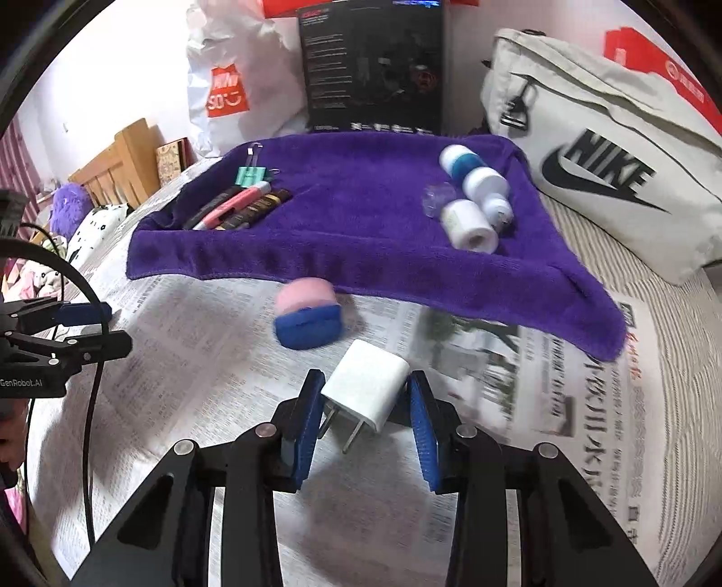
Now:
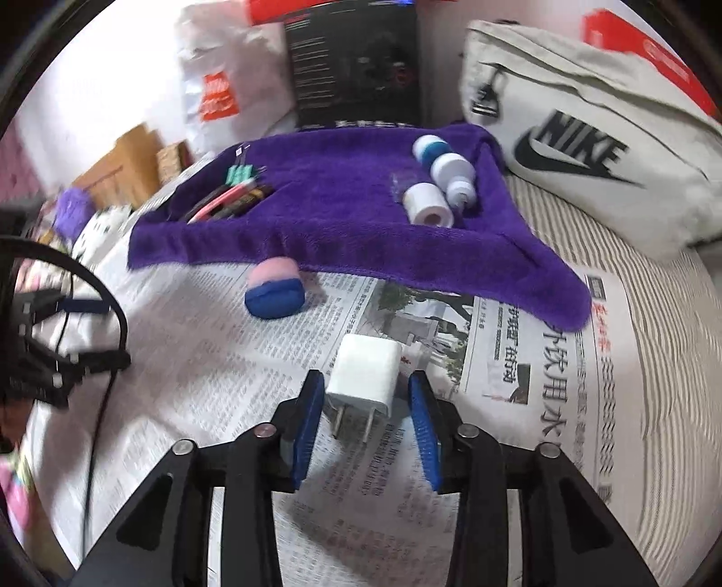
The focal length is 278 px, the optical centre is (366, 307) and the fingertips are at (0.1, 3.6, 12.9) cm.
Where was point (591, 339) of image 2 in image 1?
[625, 368]
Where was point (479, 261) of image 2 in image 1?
[525, 290]
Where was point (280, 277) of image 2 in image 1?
[318, 304]
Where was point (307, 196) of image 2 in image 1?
[331, 205]
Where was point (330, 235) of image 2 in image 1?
[374, 257]
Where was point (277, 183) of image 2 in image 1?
[295, 187]
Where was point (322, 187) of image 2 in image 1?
[348, 196]
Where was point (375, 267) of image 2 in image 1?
[417, 291]
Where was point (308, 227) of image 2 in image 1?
[345, 245]
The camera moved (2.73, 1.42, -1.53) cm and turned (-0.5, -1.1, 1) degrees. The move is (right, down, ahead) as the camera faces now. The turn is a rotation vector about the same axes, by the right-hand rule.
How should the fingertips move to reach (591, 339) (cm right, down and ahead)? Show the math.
Match in image 1: (625, 368)
Lens distortion: too large to triangulate
Depth ≈ 12.2 cm
Right of the camera ≈ 13.1 cm
Down from the camera ≈ 1.9 cm
From the fingertips = (right, down, depth) - fingertips = (13.1, 1.9, 12.2) - (0.1, 3.6, 12.9) = (13.0, -1.7, -0.7) cm
Is that point where the fingertips would close? no
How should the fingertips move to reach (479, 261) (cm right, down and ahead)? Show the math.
Match in image 1: (525, 290)
Lens distortion: too large to triangulate
Depth ≈ 13.8 cm
Right of the camera ≈ 6.0 cm
Down from the camera ≈ -2.4 cm
From the fingertips = (right, down, depth) - fingertips = (6.0, -2.4, 13.8) - (0.1, 3.6, 12.9) = (5.9, -6.0, 0.9) cm
Is that point where the fingertips would close? no
